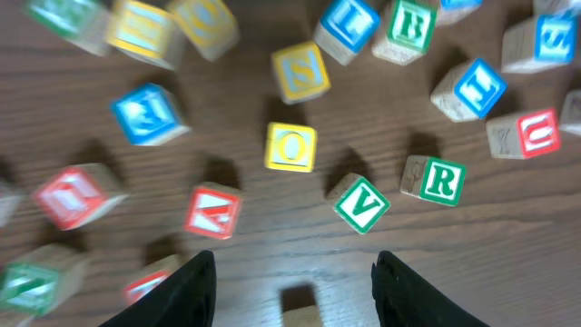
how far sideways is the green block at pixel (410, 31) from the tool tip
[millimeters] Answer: My estimate is 79 millimeters to the right.
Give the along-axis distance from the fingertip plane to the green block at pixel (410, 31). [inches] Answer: About 5.7 inches along the axis.
